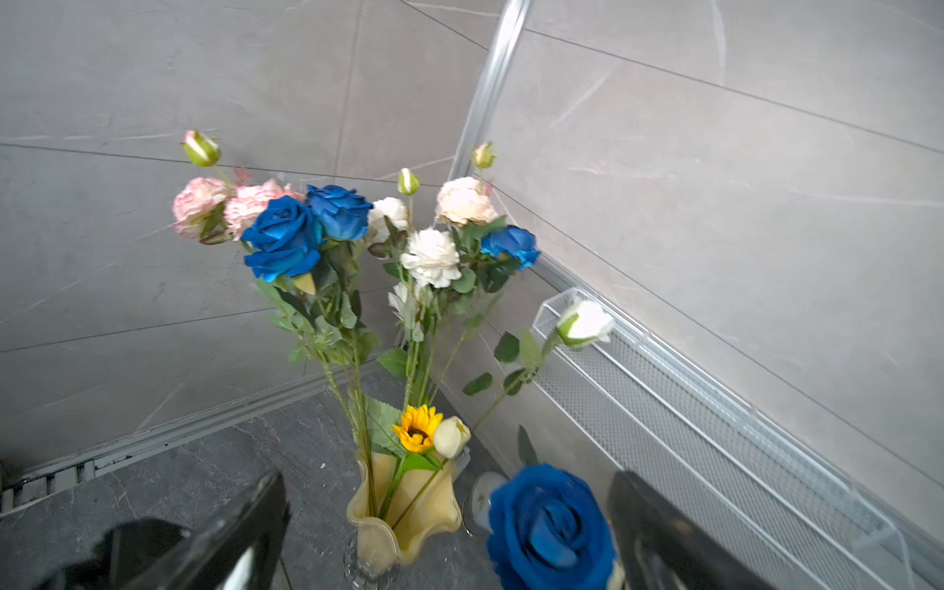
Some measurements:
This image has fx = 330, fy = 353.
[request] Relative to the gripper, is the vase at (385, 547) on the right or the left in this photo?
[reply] left
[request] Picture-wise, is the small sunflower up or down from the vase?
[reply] up
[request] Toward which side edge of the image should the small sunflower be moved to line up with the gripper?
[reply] right
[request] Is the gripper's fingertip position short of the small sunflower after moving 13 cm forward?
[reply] Yep
